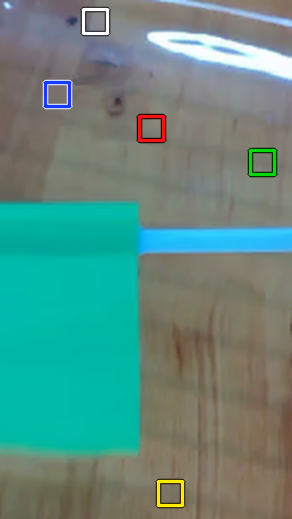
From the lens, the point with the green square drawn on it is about sixty-four centimetres away.
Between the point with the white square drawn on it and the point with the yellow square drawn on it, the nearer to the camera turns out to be the point with the yellow square drawn on it.
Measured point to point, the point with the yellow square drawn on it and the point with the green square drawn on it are twenty-six centimetres apart.
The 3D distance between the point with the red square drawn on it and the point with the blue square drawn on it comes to eight centimetres.
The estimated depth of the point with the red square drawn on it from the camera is sixty-four centimetres.
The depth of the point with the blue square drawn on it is sixty-four centimetres.
